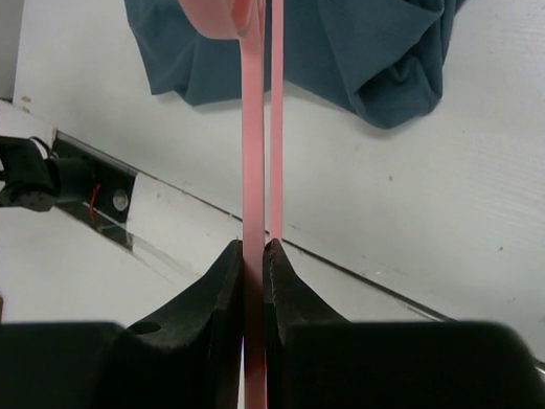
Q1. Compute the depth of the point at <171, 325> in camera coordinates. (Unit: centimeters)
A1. In camera coordinates, the point at <171, 325> has a depth of 7.5cm.

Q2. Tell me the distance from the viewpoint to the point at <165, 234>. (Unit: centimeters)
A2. From the look of it, the point at <165, 234> is 54.8cm from the camera.

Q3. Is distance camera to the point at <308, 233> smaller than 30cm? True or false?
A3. False.

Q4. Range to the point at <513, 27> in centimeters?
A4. The picture puts the point at <513, 27> at a depth of 31.5cm.

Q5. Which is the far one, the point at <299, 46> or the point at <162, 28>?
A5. Of the point at <299, 46> and the point at <162, 28>, the one farther from the camera is the point at <162, 28>.

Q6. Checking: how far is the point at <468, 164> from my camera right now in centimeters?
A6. Along the camera's viewing axis, the point at <468, 164> is 34.3cm out.

